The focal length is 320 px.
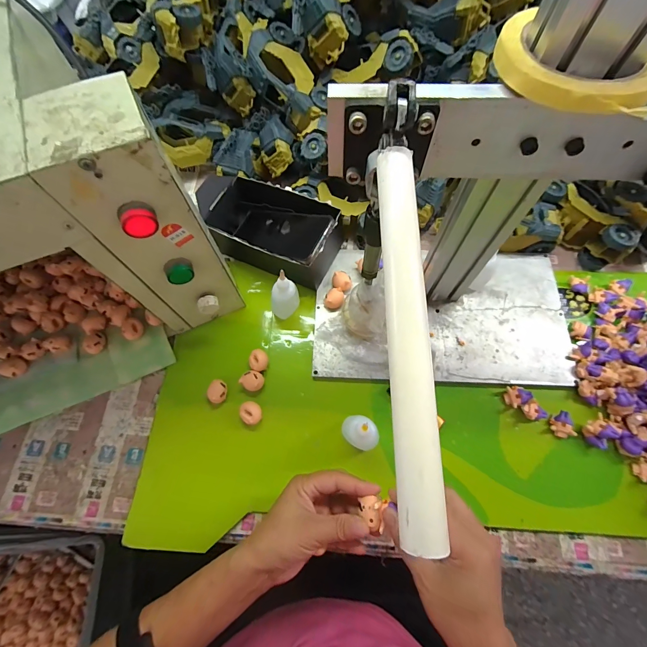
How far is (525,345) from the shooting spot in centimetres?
44.3

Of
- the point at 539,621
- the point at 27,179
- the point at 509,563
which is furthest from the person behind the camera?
the point at 539,621

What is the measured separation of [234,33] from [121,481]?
682 millimetres

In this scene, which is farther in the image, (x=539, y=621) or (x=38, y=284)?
(x=539, y=621)

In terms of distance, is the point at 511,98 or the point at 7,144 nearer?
the point at 511,98

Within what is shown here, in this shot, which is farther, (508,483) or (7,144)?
(508,483)

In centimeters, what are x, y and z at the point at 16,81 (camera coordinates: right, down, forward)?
(-24.4, -19.2, 25.6)

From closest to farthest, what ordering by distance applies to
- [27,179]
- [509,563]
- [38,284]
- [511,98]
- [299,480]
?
[511,98]
[27,179]
[299,480]
[509,563]
[38,284]

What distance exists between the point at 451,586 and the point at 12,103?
1.630 ft

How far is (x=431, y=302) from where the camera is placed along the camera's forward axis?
0.472 m

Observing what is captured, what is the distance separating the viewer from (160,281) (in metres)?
0.360

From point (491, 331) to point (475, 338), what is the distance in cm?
2.6

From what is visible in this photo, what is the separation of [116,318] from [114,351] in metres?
0.047

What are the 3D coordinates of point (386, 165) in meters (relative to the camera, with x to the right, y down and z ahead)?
(0.034, -0.087, 0.176)

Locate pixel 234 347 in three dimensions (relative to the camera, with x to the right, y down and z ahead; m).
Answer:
(-0.128, 0.034, 0.463)

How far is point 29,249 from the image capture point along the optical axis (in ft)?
0.856

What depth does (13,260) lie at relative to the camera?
0.868 feet

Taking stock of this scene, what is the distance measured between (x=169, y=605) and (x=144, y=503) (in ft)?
0.414

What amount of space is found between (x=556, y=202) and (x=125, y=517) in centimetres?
72.8

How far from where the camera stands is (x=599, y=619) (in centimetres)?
81.9

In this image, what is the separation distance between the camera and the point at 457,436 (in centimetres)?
41.1

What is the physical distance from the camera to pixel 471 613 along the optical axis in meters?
0.238

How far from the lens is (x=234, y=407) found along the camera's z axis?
0.432m
